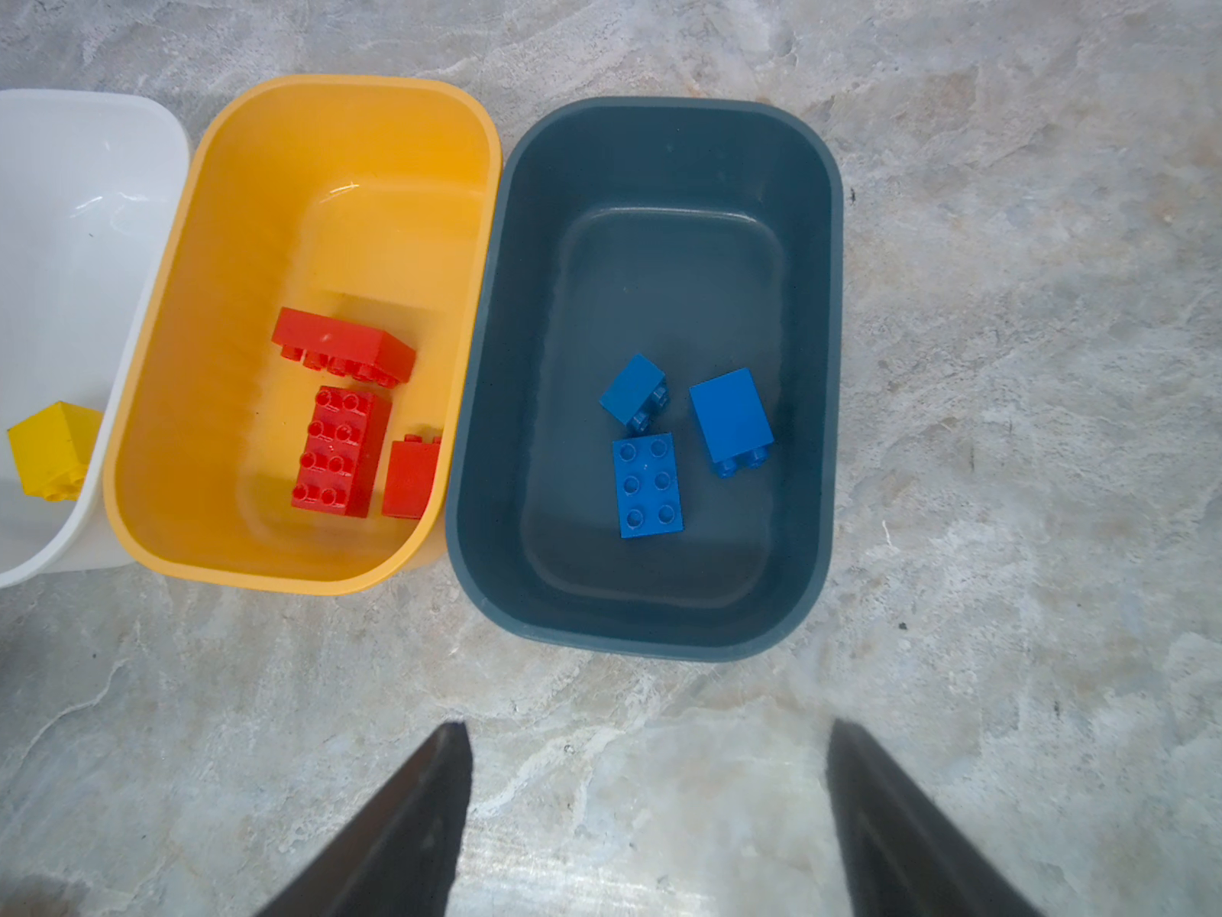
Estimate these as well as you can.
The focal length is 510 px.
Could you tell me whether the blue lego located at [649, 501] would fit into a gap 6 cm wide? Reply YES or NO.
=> YES
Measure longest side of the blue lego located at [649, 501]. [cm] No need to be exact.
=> 5 cm
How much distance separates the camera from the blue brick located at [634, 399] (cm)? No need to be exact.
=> 26 cm
